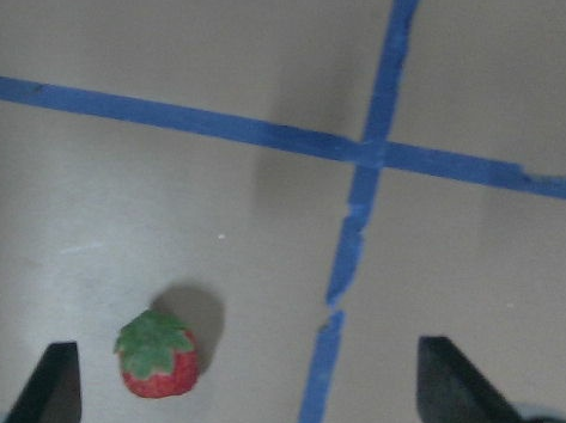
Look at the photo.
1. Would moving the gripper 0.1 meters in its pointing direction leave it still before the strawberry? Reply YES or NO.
NO
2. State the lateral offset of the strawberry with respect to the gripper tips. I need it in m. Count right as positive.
-0.03
